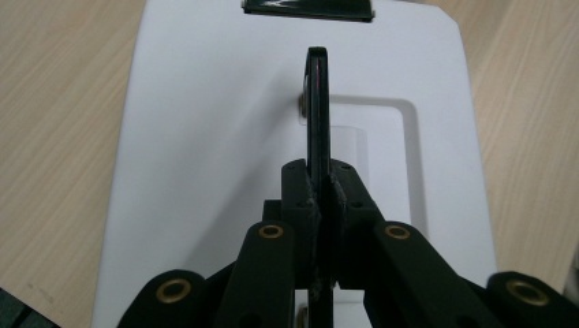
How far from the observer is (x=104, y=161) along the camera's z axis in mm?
211

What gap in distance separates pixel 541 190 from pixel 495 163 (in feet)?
0.126

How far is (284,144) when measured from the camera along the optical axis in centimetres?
12.9

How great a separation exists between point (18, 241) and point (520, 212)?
0.352 metres

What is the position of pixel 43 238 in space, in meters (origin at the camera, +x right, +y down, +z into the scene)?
(-0.167, 0.050, 0.199)

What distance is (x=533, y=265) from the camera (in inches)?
8.10

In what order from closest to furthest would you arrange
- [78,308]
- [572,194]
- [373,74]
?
[373,74], [78,308], [572,194]

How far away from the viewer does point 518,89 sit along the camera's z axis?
235mm

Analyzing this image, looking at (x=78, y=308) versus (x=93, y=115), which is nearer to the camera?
(x=78, y=308)

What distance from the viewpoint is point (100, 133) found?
216mm

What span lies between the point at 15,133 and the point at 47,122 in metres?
0.023

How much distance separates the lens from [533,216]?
21.3 centimetres

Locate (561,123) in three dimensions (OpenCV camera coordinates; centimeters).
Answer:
(21.3, -3.2, 23.0)

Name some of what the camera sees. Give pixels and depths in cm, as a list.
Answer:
- black handle (317,111): 9.0 cm

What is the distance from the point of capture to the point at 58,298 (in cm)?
19.1

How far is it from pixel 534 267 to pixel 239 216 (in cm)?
21.7

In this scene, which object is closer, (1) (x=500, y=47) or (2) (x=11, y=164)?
(2) (x=11, y=164)

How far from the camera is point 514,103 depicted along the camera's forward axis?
23.2 centimetres
